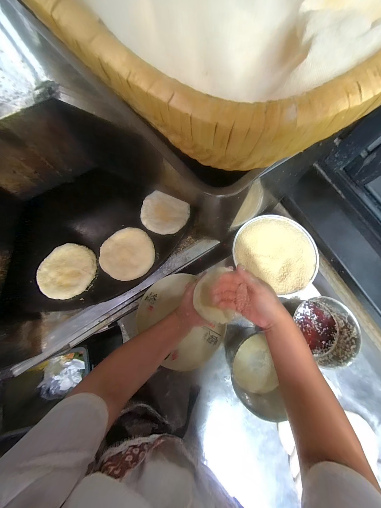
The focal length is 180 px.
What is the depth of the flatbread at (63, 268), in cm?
46.1
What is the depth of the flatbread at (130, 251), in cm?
47.3
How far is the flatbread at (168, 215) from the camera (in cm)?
50.7
